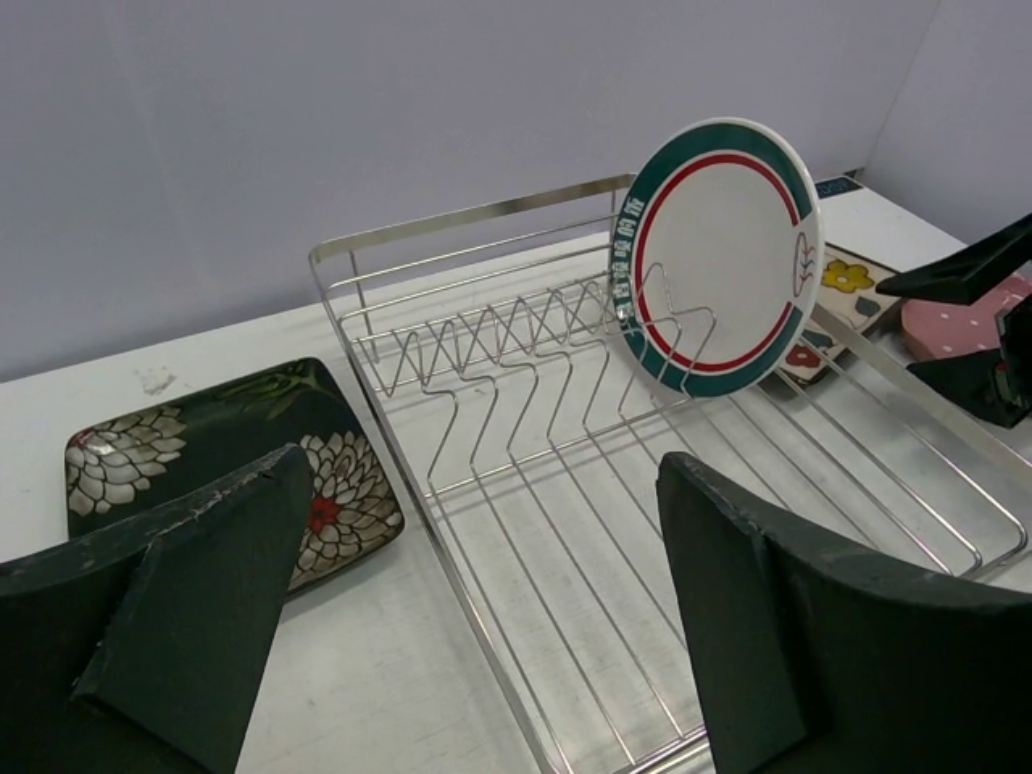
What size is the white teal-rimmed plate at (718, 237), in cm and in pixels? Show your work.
Actual span ~ 19.3 cm
Edges: (716, 120), (716, 394)
Span in the image = 394 - 120 = 274 px
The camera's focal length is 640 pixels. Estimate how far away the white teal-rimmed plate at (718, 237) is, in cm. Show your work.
Distance = focal length * actual span / span in the image = 640 * 19.3 / 274 = 45.1 cm
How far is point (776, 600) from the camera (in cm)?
8.4
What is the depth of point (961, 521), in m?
0.45
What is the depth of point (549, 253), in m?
0.67
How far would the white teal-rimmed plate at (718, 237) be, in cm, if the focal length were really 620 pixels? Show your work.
Distance = focal length * actual span / span in the image = 620 * 19.3 / 274 = 43.7 cm
